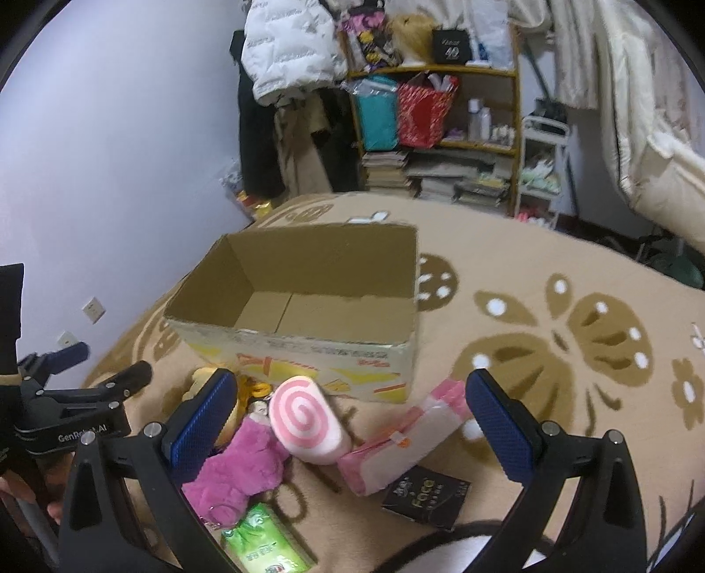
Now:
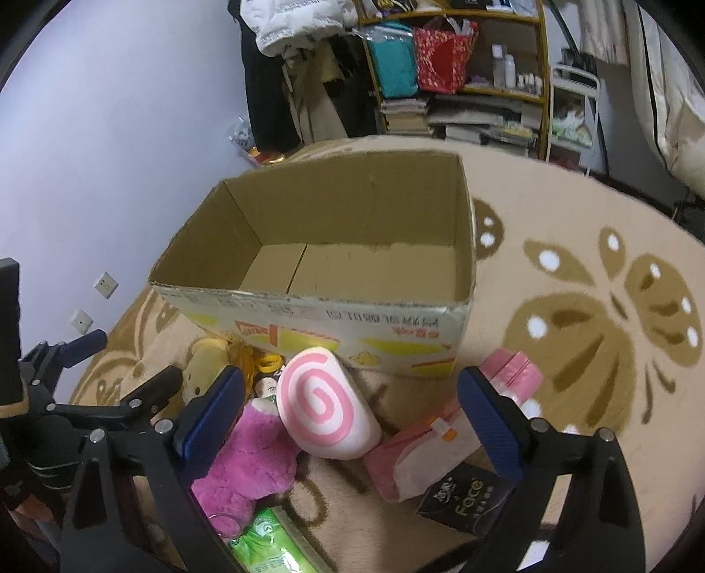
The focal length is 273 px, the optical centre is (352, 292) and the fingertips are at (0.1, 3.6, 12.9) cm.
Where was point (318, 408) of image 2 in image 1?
[302, 419]
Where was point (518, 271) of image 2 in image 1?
[467, 317]
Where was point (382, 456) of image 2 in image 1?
[351, 460]
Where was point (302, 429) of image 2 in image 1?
[290, 435]
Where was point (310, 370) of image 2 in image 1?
[296, 392]
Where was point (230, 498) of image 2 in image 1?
[230, 491]
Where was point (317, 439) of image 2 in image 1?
[301, 443]
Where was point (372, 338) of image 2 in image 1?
[343, 368]
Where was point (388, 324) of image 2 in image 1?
[353, 357]
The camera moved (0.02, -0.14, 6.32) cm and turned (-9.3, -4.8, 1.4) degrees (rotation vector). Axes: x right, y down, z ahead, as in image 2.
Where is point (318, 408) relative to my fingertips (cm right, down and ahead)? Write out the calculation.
In image 1: (302, 419)
Lens distortion: too large to triangulate
Depth ≈ 16.1 cm
Right of the camera ≈ -2.2 cm
Down from the camera ≈ 7.4 cm
From the fingertips = (right, down, depth) - fingertips = (-2.2, 7.4, 16.1) - (0.1, 3.6, 12.9) = (-2.3, 3.8, 3.2) cm
Between the fingers? no
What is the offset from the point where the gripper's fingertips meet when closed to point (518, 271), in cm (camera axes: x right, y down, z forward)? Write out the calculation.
In image 1: (467, 317)
Lens distortion: too large to triangulate
Depth ≈ 23.7 cm
Right of the camera ≈ 16.7 cm
Down from the camera ≈ -2.1 cm
From the fingertips = (right, down, depth) - fingertips = (16.7, -2.1, 23.7) - (0.1, 3.6, 12.9) = (16.6, -5.7, 10.8) cm
Between the fingers? no
